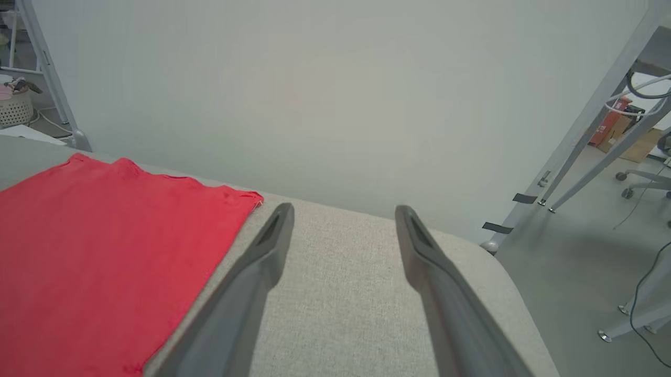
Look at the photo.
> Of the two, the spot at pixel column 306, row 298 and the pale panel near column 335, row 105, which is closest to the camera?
spot at pixel column 306, row 298
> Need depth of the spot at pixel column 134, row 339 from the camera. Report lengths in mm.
221
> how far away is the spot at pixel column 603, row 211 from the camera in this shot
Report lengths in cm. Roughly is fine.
153
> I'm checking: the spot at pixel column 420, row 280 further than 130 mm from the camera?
No
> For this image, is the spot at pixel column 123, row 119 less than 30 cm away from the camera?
No
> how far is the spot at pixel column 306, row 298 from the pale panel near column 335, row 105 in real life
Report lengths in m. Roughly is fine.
0.38
